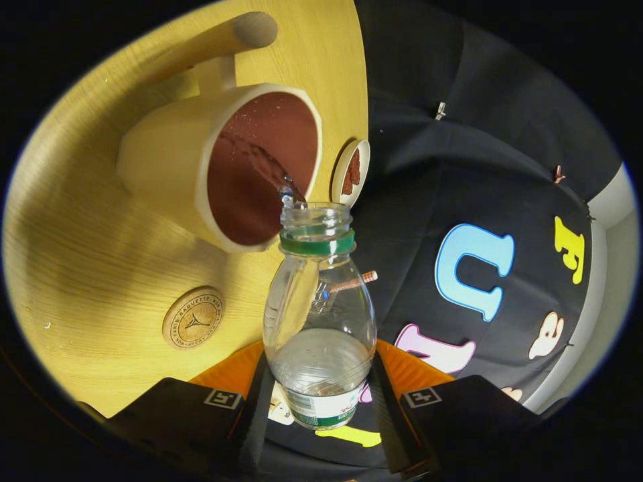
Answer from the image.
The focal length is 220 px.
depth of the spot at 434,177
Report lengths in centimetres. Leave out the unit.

68.9

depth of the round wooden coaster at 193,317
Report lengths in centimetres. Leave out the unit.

18.9

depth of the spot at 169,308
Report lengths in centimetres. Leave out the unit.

15.6

